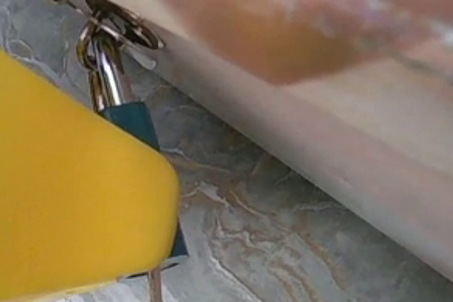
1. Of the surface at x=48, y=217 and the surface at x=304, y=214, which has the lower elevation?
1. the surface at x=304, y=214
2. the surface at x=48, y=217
1.
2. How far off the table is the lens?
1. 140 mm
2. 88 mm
1.
